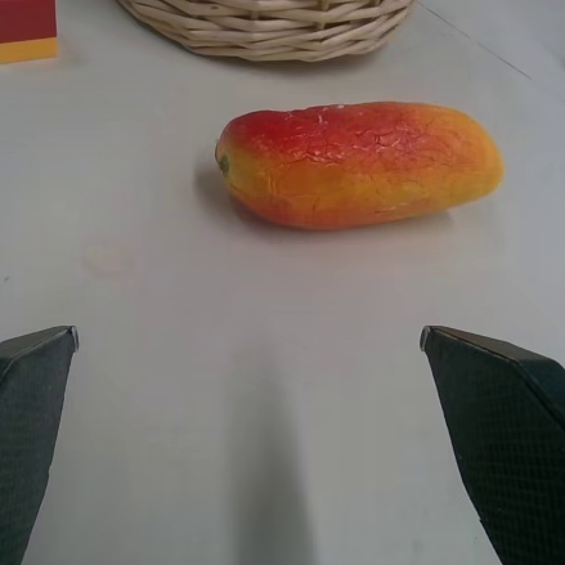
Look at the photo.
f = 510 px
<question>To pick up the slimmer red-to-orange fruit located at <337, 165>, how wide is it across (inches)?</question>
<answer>1.8 inches</answer>
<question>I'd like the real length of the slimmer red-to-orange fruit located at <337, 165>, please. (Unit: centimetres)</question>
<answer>10.9 centimetres</answer>
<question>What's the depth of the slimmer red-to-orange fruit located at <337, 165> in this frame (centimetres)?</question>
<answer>17.7 centimetres</answer>
